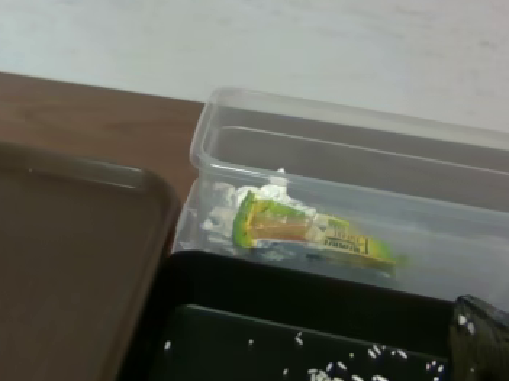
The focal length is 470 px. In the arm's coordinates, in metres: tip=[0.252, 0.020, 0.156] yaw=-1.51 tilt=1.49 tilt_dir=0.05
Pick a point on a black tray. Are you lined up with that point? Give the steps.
Black tray: at (225, 302)
Going straight down, the gripper lands: below the picture
Gap right in the picture ≈ 0.027 m
Gap up in the picture ≈ 0.165 m
Picture right, in the arm's axes = (cos(yaw), sin(yaw)) = (cos(-1.51), sin(-1.51)) = (0.061, -0.998)
Picture up, in the arm's axes = (-sin(yaw), cos(yaw)) = (0.998, 0.061)
Move = gap right × picture right + gap up × picture up = 0.027 × (0.061, -0.998) + 0.165 × (0.998, 0.061) = (0.166, -0.017) m
Target = tip + move = (0.252, 0.020) + (0.166, -0.017) = (0.418, 0.003) m
Length of the move = √(0.166² + (-0.017)²) = 0.167 m
Lined up (within 0.02 m)? 0.167 ≥ 0.02, so no
